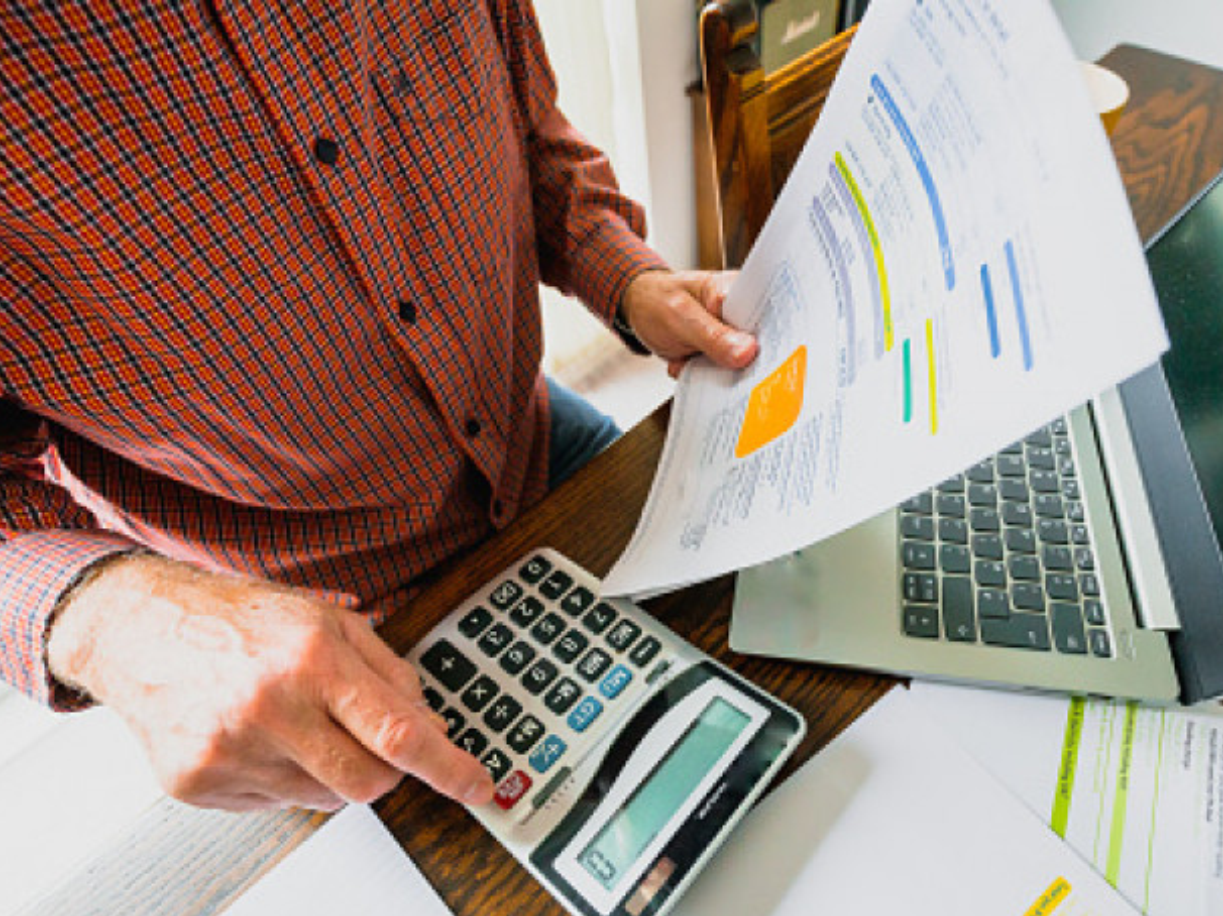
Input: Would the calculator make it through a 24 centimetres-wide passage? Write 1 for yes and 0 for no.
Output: 1
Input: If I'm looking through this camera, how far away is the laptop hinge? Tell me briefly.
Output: About 46.4 centimetres from the camera.
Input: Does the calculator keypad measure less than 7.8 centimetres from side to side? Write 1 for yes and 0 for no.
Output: 0
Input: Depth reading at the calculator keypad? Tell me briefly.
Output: The depth is 42.5 centimetres.
